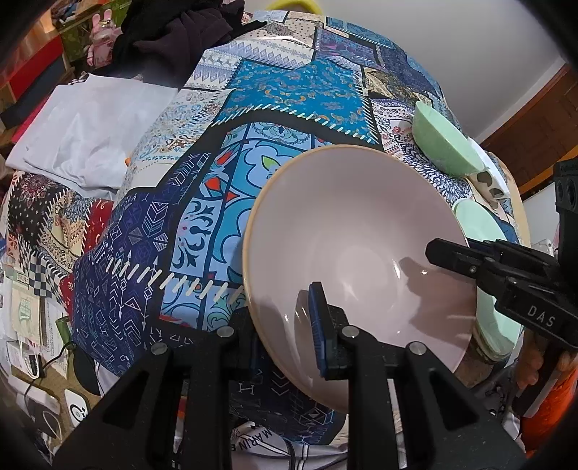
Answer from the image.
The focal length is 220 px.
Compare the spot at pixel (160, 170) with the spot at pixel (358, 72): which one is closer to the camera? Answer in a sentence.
The nearer one is the spot at pixel (160, 170).

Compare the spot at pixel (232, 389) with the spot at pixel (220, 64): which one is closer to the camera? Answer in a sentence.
The nearer one is the spot at pixel (232, 389).

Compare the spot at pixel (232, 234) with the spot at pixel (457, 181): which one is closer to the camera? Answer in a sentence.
The nearer one is the spot at pixel (232, 234).

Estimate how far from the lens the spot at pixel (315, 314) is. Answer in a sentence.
The spot at pixel (315, 314) sits about 8.9 cm away.

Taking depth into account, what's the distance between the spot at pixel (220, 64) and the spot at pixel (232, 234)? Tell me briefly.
~40.1 cm

